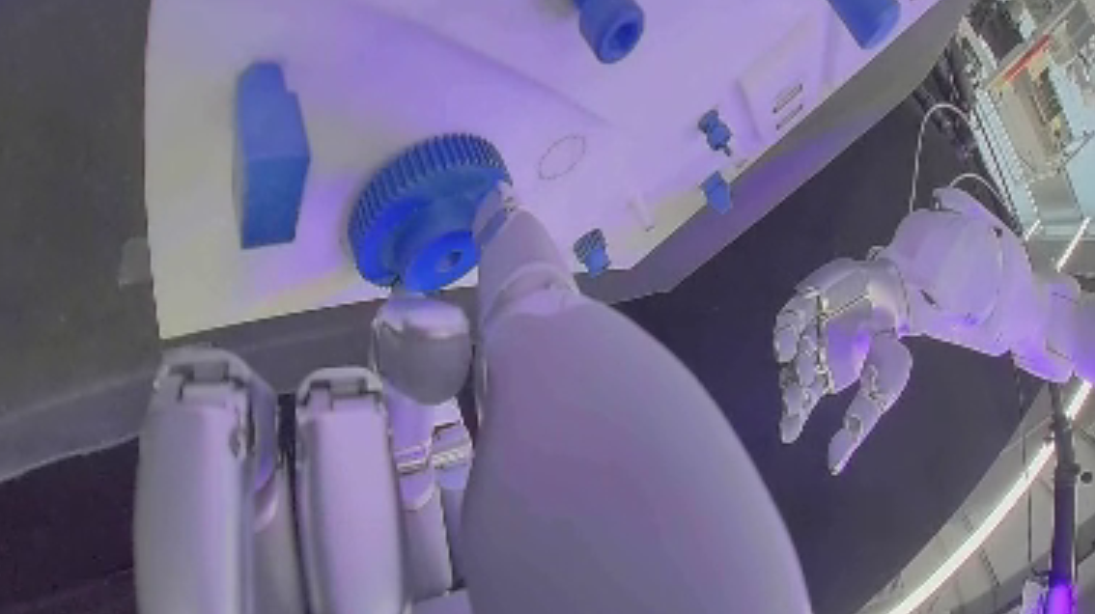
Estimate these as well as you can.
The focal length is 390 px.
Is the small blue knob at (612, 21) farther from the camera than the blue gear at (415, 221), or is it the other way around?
The blue gear.
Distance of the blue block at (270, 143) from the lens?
2.2in.
